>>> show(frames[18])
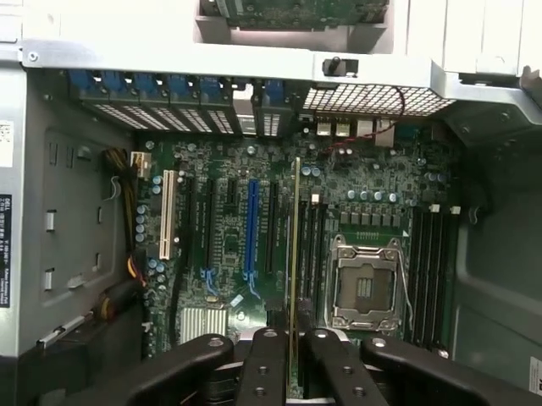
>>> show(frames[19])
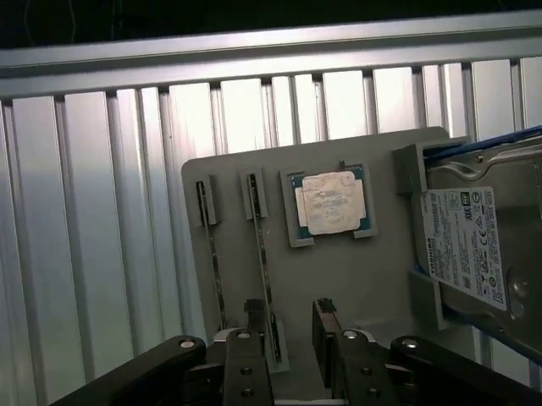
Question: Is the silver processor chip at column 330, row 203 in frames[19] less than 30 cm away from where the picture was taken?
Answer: yes

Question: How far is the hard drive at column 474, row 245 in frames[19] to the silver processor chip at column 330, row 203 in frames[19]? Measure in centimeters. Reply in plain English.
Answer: In the real scene, the hard drive at column 474, row 245 in frames[19] and the silver processor chip at column 330, row 203 in frames[19] are separated by 9.3 cm, point to point.

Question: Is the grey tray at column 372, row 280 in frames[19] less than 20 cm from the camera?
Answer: no

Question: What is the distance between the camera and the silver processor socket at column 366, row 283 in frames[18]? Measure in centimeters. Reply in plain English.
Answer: The distance between the camera and the silver processor socket at column 366, row 283 in frames[18] comes out to 33.3 cm.

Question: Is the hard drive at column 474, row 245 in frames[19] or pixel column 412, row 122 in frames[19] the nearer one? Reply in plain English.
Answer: Between the hard drive at column 474, row 245 in frames[19] and pixel column 412, row 122 in frames[19], the lens is nearest to the hard drive at column 474, row 245 in frames[19].

